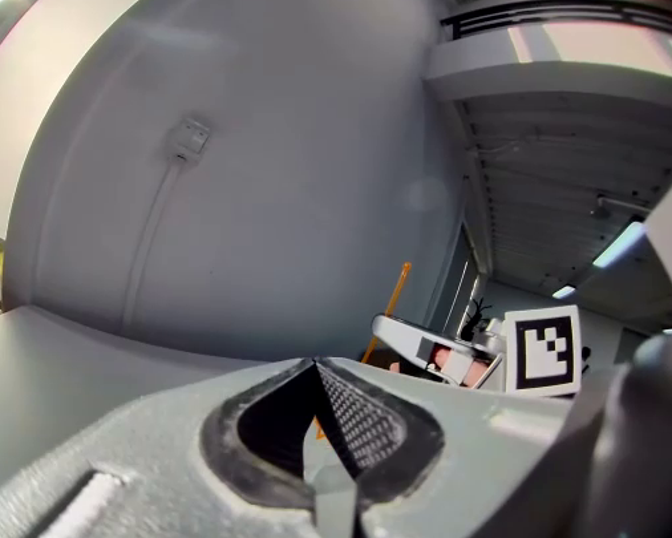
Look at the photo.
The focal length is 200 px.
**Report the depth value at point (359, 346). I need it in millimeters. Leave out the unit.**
1059

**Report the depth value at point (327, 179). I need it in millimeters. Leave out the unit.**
664

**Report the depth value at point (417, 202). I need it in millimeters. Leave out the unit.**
1124

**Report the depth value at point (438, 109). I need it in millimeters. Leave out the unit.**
1109

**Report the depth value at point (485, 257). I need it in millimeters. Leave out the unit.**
3460

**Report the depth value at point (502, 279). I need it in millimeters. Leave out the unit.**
4348

